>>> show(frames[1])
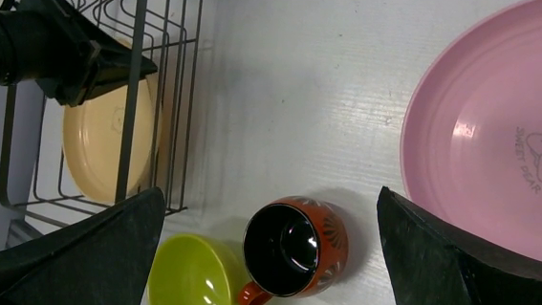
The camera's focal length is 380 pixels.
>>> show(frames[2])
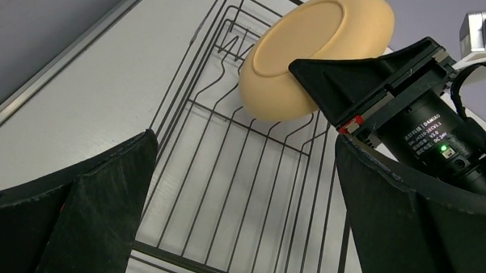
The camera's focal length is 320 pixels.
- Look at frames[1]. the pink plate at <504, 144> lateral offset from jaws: 16.0 centimetres to the right
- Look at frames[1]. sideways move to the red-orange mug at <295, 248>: 1.7 centimetres to the right
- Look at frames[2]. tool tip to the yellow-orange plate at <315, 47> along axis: 16.3 centimetres
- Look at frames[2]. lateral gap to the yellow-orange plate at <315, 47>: 6.2 centimetres to the right
